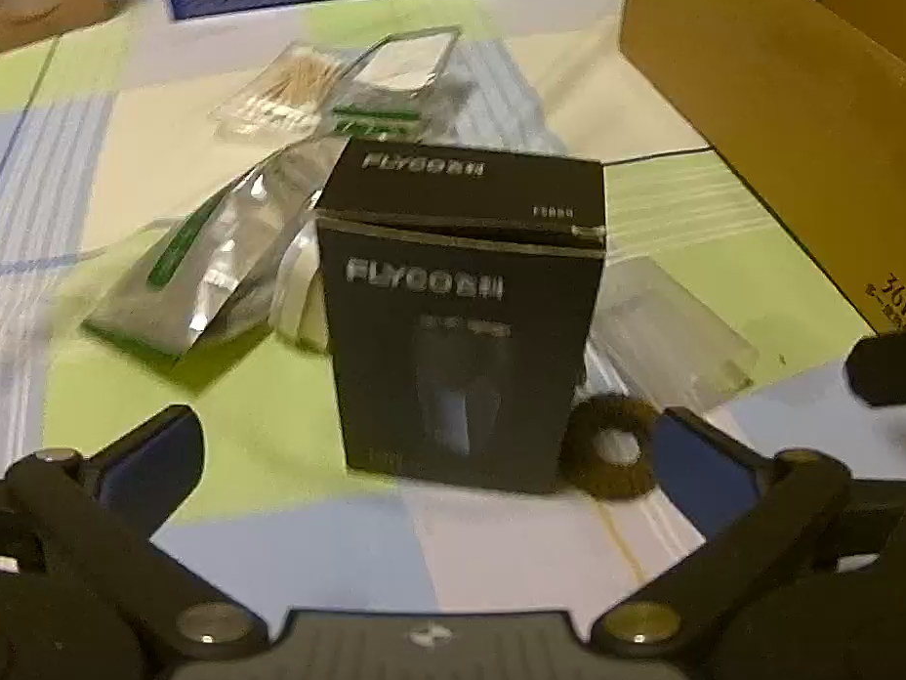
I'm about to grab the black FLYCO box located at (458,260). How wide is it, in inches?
3.0 inches or so.

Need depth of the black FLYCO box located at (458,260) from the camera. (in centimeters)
The depth is 19.6 centimeters.

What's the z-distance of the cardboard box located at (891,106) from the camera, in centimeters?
Roughly 28.7 centimeters from the viewpoint.

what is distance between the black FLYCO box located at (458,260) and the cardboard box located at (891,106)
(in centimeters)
23.6 centimeters

